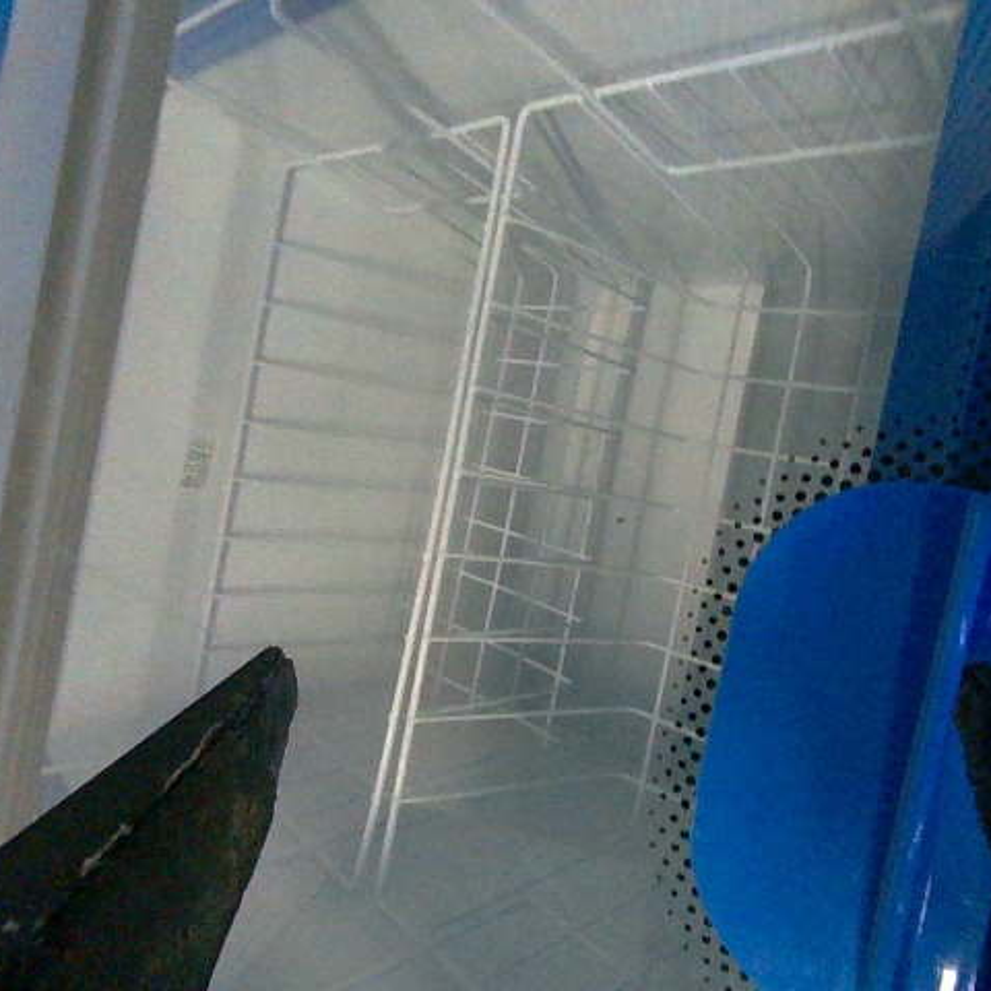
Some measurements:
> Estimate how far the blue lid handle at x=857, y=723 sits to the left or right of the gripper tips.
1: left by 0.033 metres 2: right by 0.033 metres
2
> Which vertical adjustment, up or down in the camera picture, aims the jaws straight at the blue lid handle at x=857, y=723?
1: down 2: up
1
